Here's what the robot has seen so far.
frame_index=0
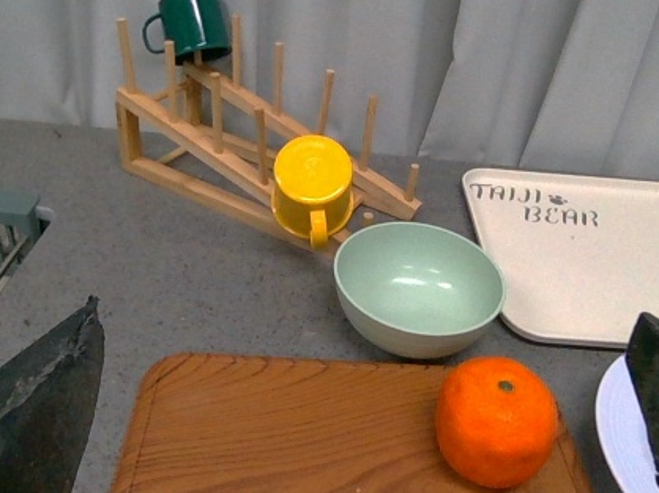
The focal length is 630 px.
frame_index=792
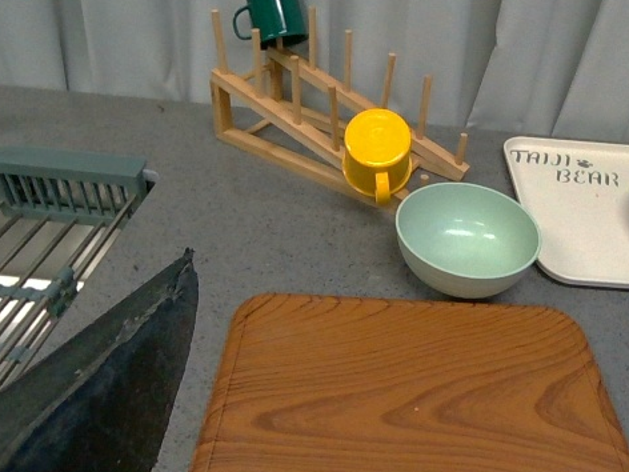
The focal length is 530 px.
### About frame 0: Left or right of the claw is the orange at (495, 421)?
right

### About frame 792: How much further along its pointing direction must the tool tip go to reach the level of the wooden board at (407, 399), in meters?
0.181m

